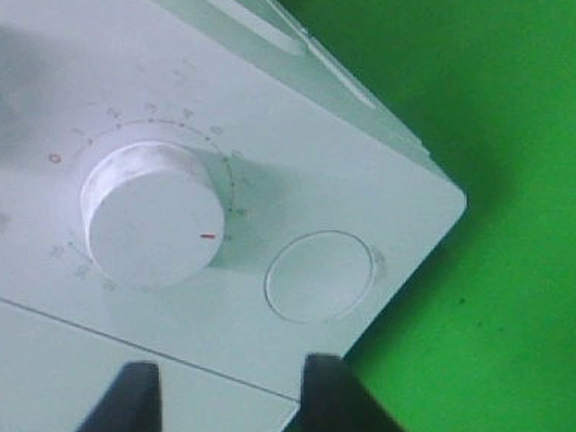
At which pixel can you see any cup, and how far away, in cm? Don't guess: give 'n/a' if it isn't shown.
n/a

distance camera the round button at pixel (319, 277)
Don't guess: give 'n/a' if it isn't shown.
Approximately 23.2 cm.

